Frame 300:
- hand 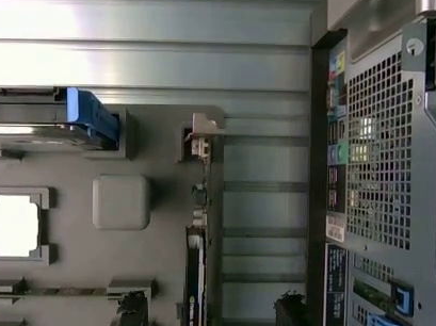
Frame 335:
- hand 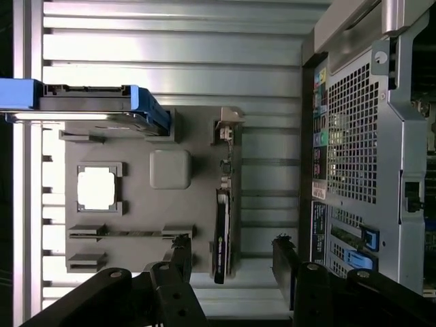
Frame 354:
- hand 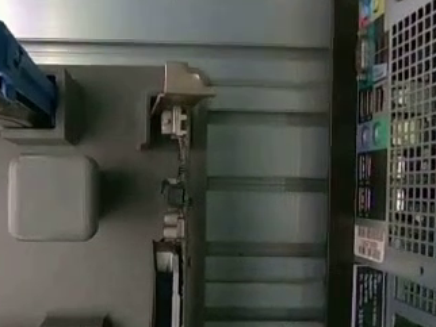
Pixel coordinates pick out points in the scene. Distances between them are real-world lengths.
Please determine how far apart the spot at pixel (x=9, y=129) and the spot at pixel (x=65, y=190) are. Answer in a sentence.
I'd say 115 mm.
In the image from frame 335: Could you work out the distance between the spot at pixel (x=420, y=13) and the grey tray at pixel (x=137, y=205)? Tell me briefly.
Straight line: 320 mm.
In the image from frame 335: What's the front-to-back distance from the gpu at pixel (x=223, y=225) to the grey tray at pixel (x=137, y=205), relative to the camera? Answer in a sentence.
The gap is 74 mm.
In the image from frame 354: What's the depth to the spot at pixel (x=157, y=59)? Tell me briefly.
Around 324 mm.
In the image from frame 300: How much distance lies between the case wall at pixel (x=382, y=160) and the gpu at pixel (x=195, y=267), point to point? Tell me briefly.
roughly 138 mm
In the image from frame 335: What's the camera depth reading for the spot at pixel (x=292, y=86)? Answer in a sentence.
The spot at pixel (x=292, y=86) sits about 339 mm away.
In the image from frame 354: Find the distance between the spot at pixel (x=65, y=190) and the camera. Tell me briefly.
Approximately 171 mm.
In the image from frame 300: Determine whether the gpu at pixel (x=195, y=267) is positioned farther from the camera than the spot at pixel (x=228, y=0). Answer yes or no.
No.
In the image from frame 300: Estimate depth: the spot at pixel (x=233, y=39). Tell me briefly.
Somewhere near 370 mm.
